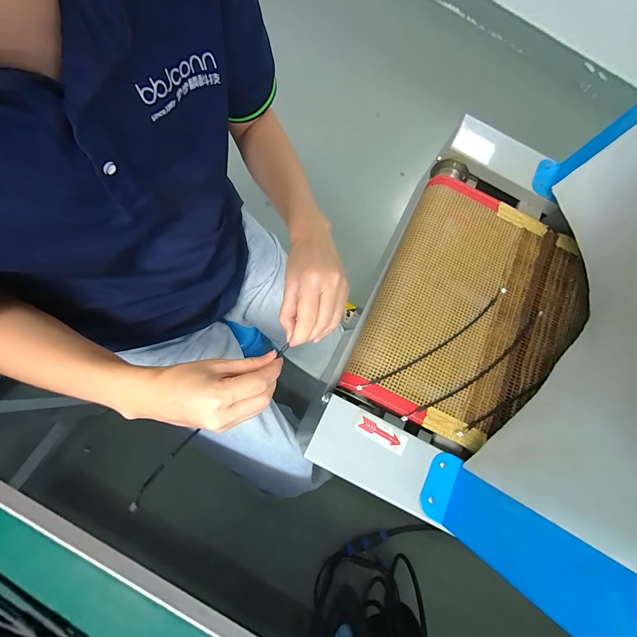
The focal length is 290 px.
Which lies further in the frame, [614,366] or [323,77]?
[323,77]

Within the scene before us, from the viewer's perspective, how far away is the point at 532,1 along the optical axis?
129.4cm

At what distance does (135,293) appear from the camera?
35.1cm

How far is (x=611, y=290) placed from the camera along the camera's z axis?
1.203 ft

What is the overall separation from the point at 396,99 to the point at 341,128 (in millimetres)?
475

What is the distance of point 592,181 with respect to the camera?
42.8 centimetres

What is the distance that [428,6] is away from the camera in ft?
5.435

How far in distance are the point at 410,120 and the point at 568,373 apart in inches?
92.89

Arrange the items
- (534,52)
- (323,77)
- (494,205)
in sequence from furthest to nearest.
(323,77) → (534,52) → (494,205)

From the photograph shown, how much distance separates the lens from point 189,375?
23.8 centimetres

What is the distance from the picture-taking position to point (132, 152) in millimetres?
246

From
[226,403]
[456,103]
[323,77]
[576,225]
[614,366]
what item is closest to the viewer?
[226,403]

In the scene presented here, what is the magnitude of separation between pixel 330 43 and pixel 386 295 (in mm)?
2458

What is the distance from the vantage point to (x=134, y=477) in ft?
2.825

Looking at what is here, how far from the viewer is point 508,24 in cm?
156.4

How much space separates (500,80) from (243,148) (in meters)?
2.200

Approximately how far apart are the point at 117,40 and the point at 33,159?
0.094 metres

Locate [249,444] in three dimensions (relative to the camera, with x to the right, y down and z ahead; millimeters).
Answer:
(-106, 194, 453)

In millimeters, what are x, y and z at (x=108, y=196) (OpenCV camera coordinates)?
(-181, -106, 254)

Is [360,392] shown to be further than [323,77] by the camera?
No

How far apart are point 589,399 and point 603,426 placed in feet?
0.146

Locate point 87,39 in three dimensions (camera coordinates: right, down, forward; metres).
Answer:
(-0.133, -0.161, 0.170)

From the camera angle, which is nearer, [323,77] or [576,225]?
[576,225]
